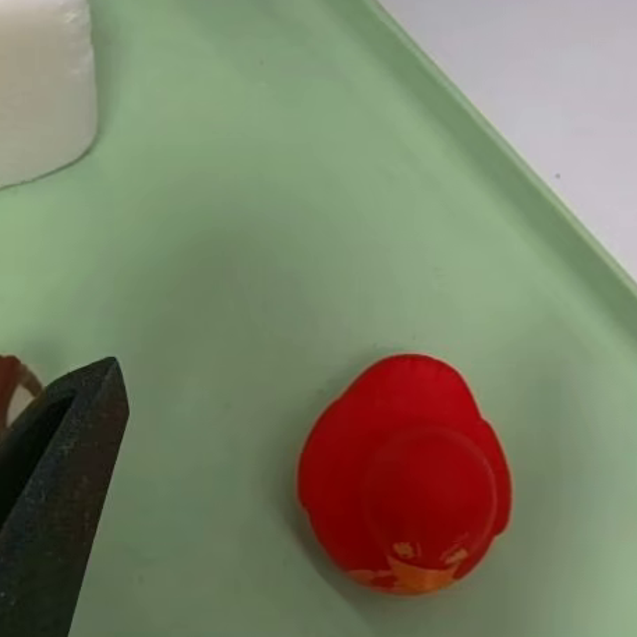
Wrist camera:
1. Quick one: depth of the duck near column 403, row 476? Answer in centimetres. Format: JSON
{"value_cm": 17.1}
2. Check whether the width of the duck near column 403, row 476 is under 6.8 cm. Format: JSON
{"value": true}
